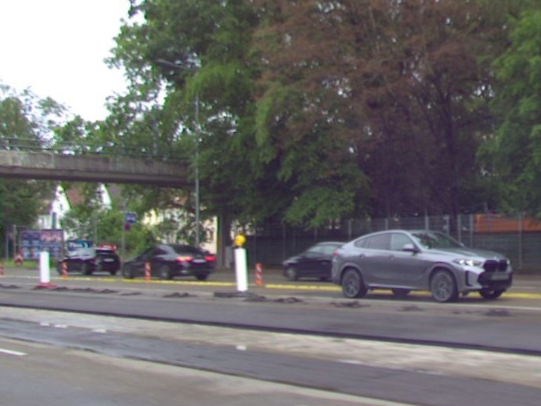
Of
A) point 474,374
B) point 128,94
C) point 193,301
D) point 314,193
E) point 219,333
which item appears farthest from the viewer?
point 128,94

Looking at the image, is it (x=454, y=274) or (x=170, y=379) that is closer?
(x=170, y=379)

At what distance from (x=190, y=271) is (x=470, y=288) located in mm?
15363

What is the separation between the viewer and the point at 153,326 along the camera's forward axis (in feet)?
57.1

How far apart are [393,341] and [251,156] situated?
97.4 ft

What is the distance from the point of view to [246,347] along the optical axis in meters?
13.4

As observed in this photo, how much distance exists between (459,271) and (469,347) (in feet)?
24.4

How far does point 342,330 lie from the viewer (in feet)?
46.3

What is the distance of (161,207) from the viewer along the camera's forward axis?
58811mm

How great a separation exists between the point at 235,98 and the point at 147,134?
540 inches

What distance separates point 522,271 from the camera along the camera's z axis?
30.4 meters

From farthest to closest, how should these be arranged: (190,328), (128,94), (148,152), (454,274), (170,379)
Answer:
(128,94) → (148,152) → (454,274) → (190,328) → (170,379)

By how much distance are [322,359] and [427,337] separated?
2005 millimetres

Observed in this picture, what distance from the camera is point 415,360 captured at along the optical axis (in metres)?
10.8

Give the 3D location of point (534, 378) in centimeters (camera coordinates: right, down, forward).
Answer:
(301, 196, 875)

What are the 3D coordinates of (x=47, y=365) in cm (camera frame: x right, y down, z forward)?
(-309, 227, 1211)

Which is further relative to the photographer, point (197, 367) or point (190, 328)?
point (190, 328)

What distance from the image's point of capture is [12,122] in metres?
75.6

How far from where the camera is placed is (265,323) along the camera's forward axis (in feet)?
51.8

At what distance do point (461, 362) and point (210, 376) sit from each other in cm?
323

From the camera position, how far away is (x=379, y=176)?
4237 centimetres

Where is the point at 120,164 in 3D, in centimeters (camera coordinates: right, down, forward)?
(-888, -223, 5182)

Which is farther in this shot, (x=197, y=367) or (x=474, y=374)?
(x=197, y=367)
